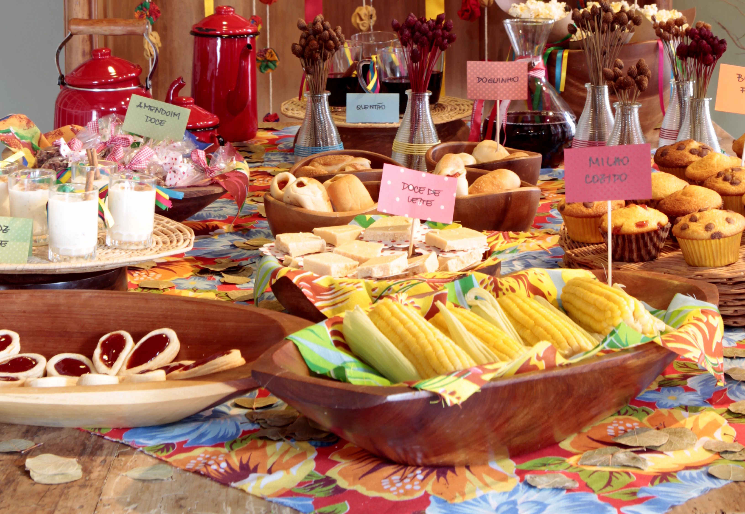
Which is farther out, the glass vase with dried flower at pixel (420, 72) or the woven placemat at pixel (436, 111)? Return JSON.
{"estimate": "woven placemat"}
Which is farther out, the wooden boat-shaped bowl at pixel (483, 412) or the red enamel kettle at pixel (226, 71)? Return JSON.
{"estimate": "red enamel kettle"}
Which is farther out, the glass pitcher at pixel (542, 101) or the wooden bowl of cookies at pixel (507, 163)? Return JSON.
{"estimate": "glass pitcher"}
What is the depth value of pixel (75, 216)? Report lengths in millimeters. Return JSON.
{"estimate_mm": 1317}
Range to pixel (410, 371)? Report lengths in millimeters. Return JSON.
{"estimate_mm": 1103}
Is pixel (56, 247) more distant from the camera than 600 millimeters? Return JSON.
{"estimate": true}
